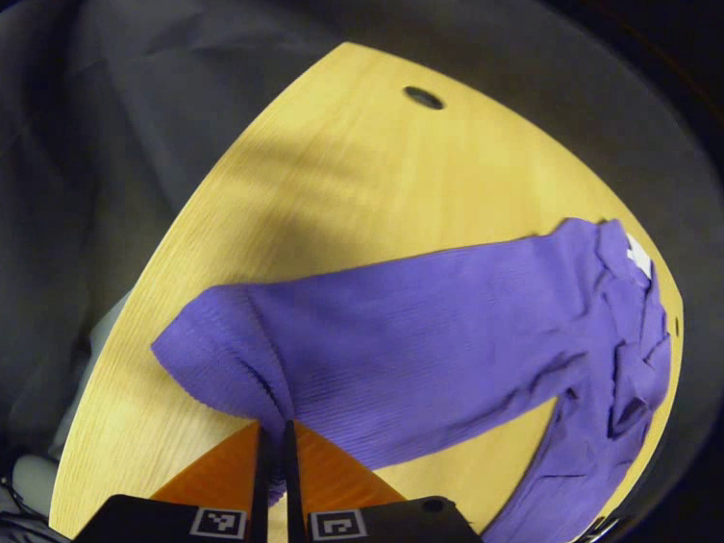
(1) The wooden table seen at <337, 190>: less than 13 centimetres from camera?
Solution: Nope
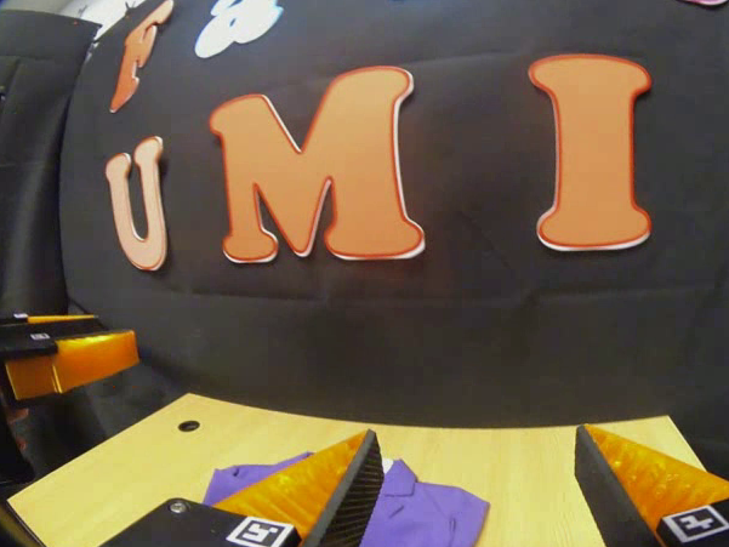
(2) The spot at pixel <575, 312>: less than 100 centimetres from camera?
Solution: Yep
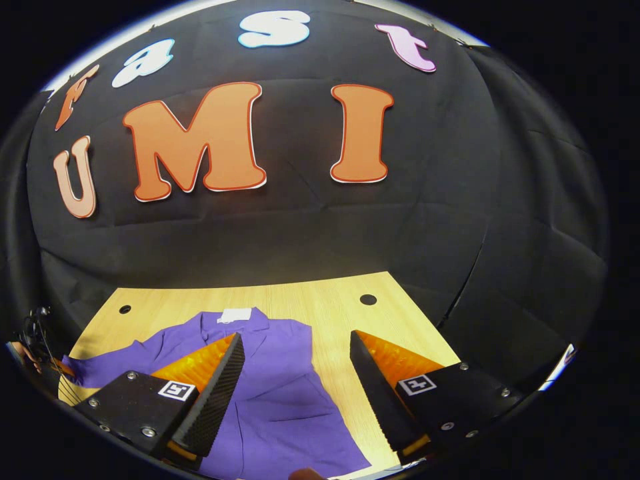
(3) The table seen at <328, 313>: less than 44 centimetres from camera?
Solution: Nope
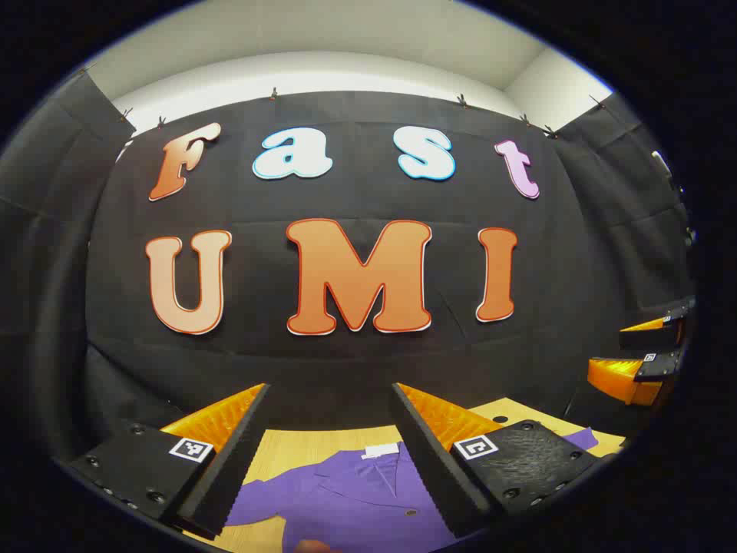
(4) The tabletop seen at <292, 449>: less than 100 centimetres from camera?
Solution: Yep
